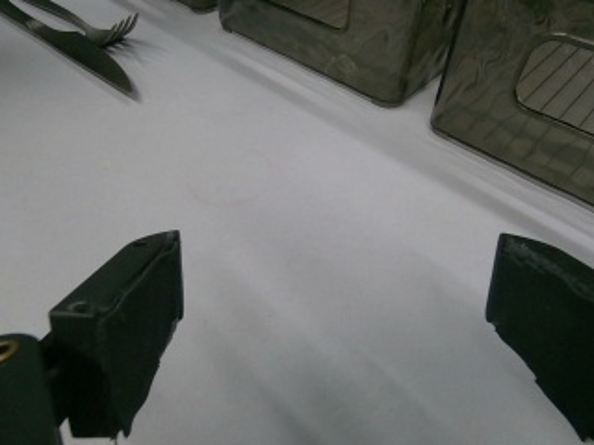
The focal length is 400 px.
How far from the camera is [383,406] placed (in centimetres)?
11.9

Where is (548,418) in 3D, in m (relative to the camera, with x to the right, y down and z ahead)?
(0.072, 0.056, 0.115)

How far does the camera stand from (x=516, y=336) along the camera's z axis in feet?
0.283

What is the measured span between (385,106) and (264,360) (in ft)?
0.494

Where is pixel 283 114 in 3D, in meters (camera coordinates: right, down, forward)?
(-0.007, -0.058, 0.214)

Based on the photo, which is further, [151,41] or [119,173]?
[151,41]

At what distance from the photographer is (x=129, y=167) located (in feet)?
0.621

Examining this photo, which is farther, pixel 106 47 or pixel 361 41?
pixel 106 47

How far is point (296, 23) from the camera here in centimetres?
22.9

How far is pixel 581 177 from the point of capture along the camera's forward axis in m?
0.167

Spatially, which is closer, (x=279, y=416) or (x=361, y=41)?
(x=279, y=416)

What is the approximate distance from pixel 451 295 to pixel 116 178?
0.497 feet

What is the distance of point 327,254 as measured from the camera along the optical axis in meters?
0.155

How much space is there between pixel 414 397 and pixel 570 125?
0.403ft

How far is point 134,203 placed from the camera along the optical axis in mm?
175

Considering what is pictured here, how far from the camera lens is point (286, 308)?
14.0cm

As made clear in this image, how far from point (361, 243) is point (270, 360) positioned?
57 millimetres

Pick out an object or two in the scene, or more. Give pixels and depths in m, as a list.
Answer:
- fork (93, 34): 0.269 m
- knife (69, 45): 0.258 m
